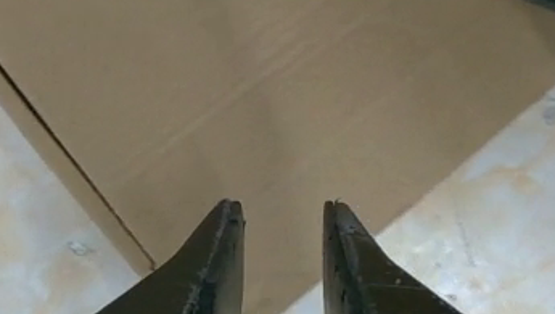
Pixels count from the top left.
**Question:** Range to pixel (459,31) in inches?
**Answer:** About 9 in.

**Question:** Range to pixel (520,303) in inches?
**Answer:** About 10 in.

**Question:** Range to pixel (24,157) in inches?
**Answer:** About 8 in.

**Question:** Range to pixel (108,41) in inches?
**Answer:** About 8 in.

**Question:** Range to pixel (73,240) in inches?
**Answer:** About 8 in.

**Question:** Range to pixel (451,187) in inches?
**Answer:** About 9 in.

